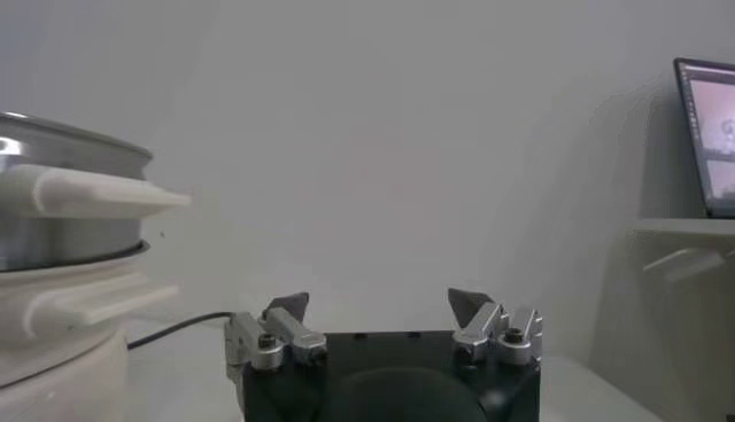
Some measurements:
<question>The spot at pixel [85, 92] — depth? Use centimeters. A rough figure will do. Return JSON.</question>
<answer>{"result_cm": 55}</answer>
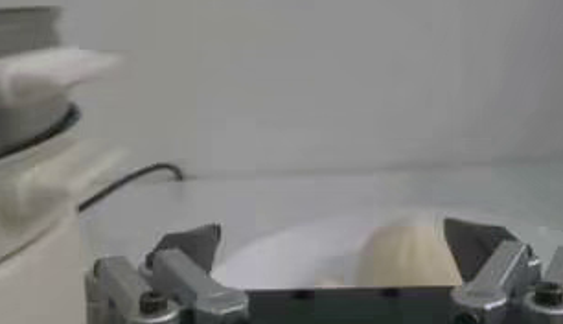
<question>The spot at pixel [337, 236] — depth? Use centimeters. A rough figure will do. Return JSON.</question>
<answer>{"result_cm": 53}</answer>
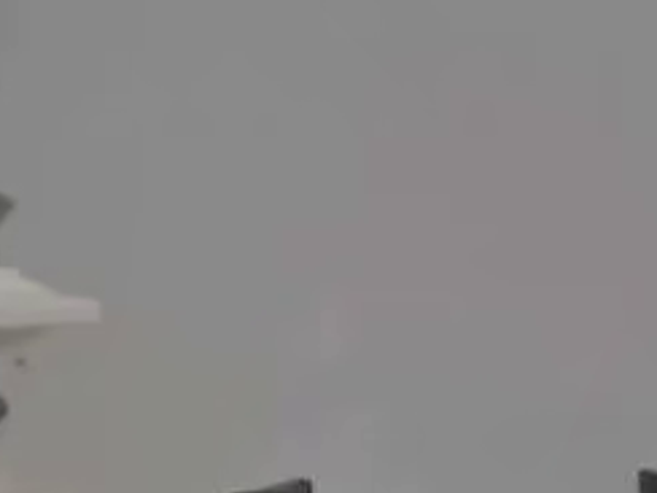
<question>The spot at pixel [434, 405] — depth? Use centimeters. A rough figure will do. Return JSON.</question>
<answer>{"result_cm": 59}</answer>
